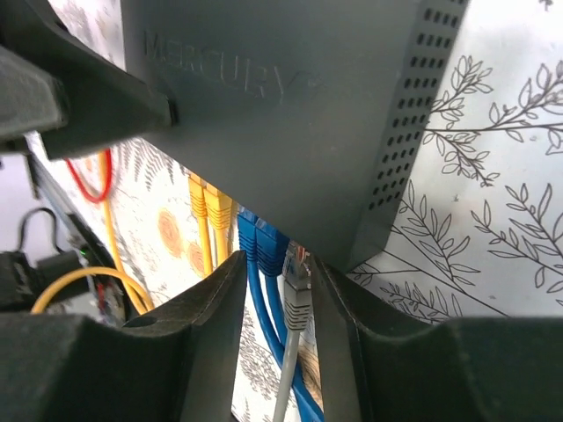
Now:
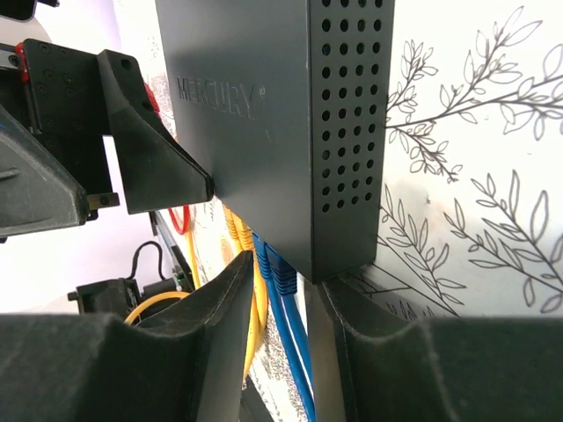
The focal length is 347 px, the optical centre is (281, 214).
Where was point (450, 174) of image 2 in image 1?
[485, 179]
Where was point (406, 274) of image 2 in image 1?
[418, 259]
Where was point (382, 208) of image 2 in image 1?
[402, 201]
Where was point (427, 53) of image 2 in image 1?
[484, 71]
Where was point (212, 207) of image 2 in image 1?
[150, 177]
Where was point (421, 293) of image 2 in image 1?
[431, 275]
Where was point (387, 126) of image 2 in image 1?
[425, 129]
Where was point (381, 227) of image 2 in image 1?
[397, 217]
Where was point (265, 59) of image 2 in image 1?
[324, 45]
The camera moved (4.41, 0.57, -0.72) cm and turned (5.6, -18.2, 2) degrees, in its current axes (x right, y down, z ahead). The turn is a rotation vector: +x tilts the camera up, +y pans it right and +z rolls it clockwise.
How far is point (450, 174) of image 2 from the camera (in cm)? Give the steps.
Same point in image 1: (485, 179)
Lens distortion: small
Without the rotation = (485, 179) rotated by (-5.6, 18.2, -2) degrees = (671, 196)
Shift in x = 671 - 450 = 221 px
Pixels from centre = 671 - 281 = 390 px
Depth = (focal length * move right - pixels from centre * move ahead) / shift = (347 * 4.41 - 390 * (-0.72)) / 221 = (1530.27 - (-280.8)) / 221 = 1811.07 / 221 = 8.2 cm
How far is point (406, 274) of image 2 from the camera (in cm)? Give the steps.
Same point in image 1: (418, 259)
Lens distortion: small
Without the rotation = (418, 259) rotated by (-5.6, 18.2, -2) degrees = (577, 300)
Shift in x = 577 - 406 = 171 px
Pixels from centre = 577 - 281 = 296 px
Depth = (focal length * move right - pixels from centre * move ahead) / shift = (347 * 4.41 - 296 * (-0.72)) / 171 = (1530.27 - (-213.12)) / 171 = 1743.39 / 171 = 10.2 cm
